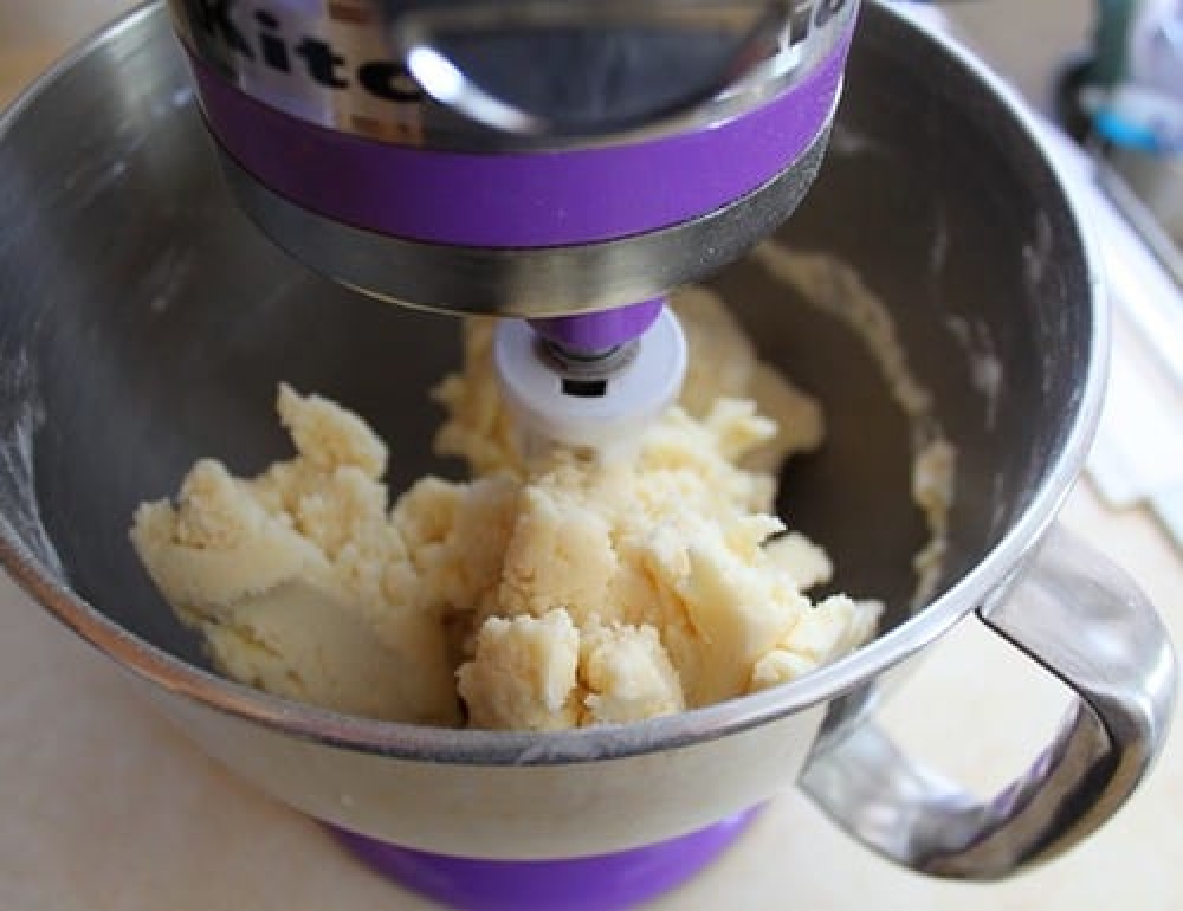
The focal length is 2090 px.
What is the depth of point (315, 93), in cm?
38.2
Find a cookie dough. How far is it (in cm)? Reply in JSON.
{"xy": [514, 559], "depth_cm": 48.3}
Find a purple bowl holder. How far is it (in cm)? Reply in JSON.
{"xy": [552, 876], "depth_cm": 51.4}
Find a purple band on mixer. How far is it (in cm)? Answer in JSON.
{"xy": [521, 178], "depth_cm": 38.4}
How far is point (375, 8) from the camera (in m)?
0.366
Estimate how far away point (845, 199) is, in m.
0.586
